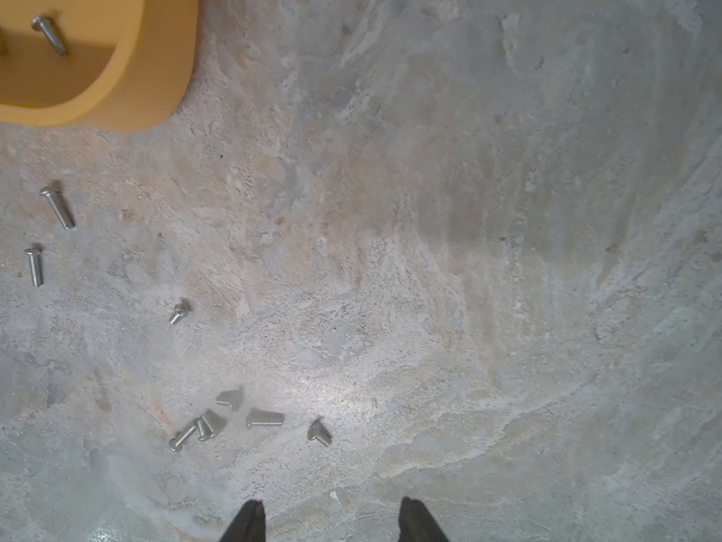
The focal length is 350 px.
In the left-right direction, the box at (166, 56) is displaced from the claw by 73 mm left.
The gripper's remaining advance to be level with the box at (166, 56) is 120 mm.
The up/down move of the end effector in its own frame that lines it up with the box at (166, 56) is 114 mm up.
